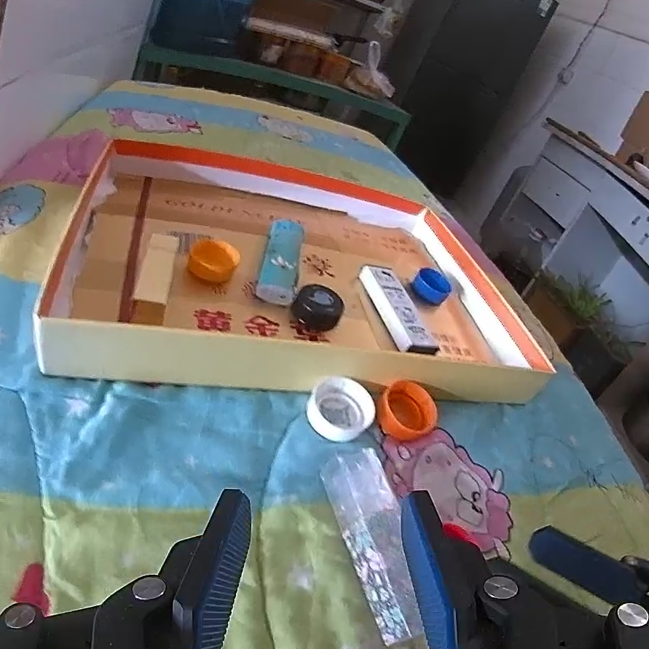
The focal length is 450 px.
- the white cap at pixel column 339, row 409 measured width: 31 mm
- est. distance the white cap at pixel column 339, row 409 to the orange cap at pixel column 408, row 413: 42 mm
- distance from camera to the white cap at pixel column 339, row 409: 217 mm
